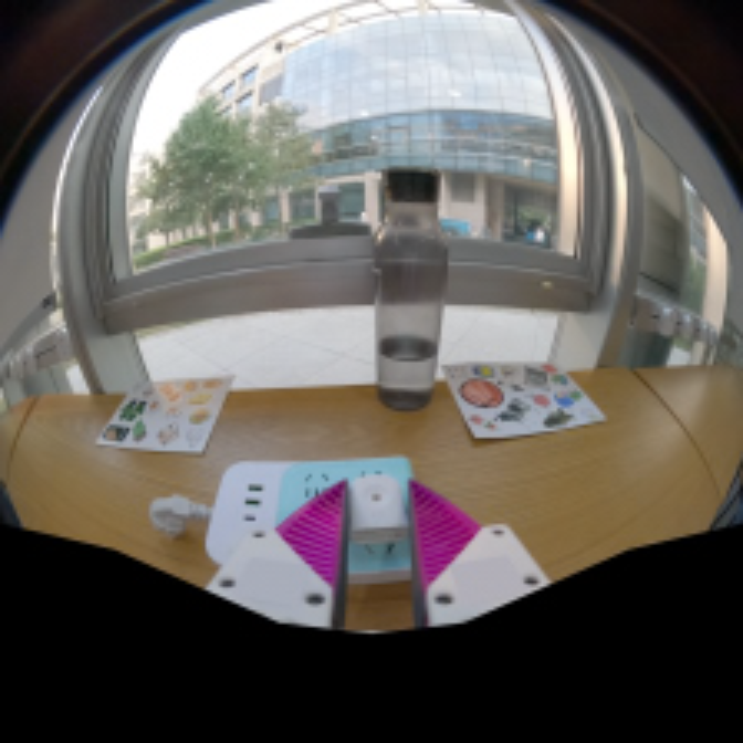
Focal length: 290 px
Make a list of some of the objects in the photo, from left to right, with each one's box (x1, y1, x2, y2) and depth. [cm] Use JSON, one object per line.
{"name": "sticker sheet", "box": [96, 375, 232, 454], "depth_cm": 30.7}
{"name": "white power plug", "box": [149, 494, 212, 537], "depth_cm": 16.1}
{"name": "blue and white power strip", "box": [206, 458, 411, 584], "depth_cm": 19.4}
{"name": "clear water bottle", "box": [375, 169, 448, 411], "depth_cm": 23.6}
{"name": "sticker sheet", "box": [441, 362, 607, 438], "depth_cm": 33.8}

